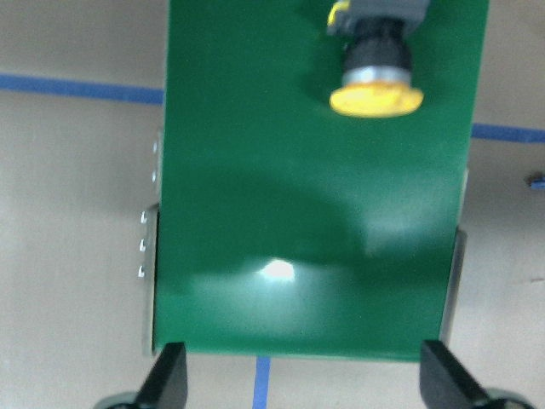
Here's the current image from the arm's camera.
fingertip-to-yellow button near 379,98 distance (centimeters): 11.2
